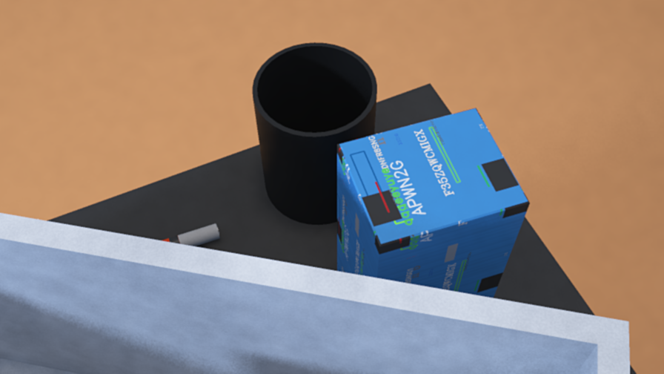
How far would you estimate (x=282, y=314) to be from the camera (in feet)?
1.06

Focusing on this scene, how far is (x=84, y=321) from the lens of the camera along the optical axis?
380mm

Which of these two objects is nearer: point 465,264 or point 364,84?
point 465,264

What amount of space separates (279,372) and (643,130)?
1232 millimetres

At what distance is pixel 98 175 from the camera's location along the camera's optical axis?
1378 mm

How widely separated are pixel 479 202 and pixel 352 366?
99 millimetres

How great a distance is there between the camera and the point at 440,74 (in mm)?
1513

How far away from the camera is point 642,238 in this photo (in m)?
1.30

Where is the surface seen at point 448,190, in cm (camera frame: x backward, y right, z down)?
(-35.8, 5.6, 0.2)

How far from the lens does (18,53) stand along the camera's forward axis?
5.095 feet

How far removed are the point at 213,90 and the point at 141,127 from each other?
0.521ft

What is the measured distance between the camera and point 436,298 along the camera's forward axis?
0.30 metres

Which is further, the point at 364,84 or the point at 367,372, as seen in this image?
the point at 364,84

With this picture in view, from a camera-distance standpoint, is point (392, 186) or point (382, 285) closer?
point (382, 285)

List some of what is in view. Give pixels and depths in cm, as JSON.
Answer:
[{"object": "box", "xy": [428, 205], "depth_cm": 35.3}, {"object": "mug", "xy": [310, 105], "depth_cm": 52.5}]

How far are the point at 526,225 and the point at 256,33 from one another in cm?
115.9

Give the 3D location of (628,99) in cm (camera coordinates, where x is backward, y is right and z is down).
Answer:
(-147.3, 58.1, -17.2)

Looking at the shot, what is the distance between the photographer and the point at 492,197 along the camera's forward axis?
0.35m
